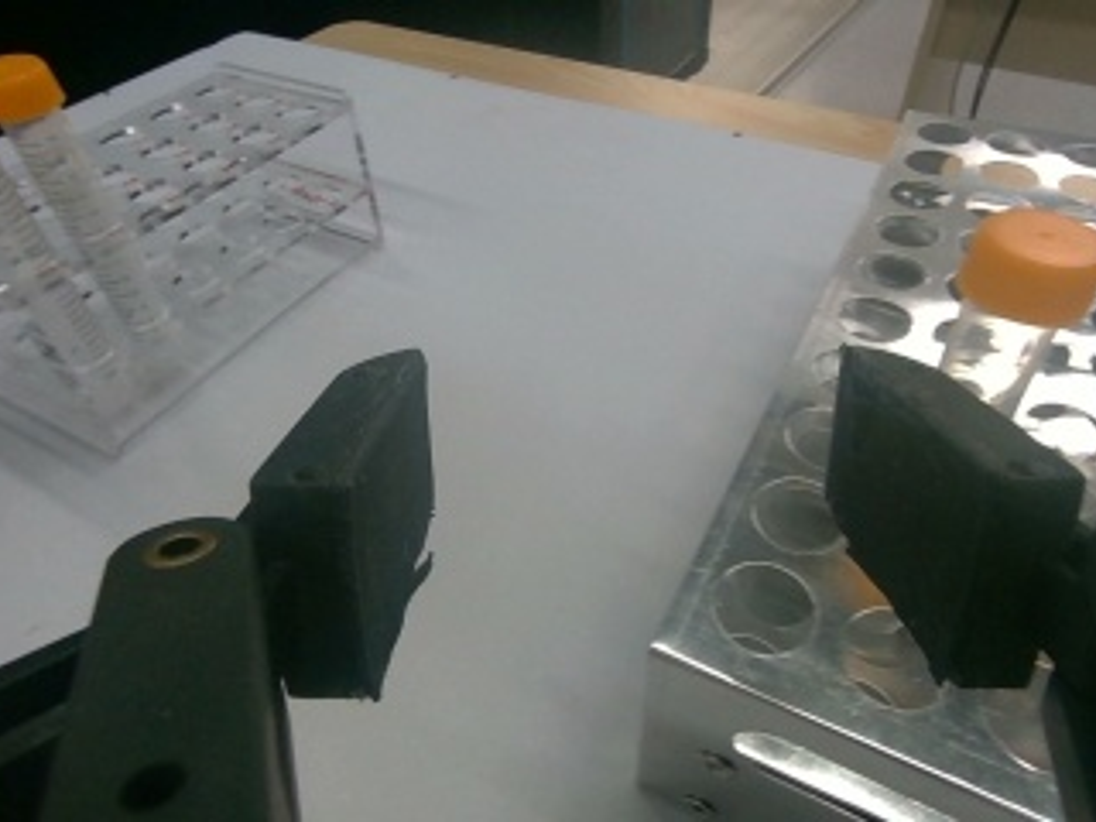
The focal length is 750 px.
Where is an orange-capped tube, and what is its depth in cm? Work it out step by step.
Location: (1036, 268)
Opposite edges: (961, 268), (1061, 328)
Size in pixels = sqrt((1061 - 961)^2 + (328 - 268)^2) = 117 px
Physical size: about 1.8 cm
Distance = focal length * physical size / size in pixels = 750 * 1.8 / 117 = 11.5 cm
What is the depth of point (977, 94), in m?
1.323
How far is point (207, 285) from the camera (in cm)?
28.8
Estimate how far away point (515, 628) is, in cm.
21.7
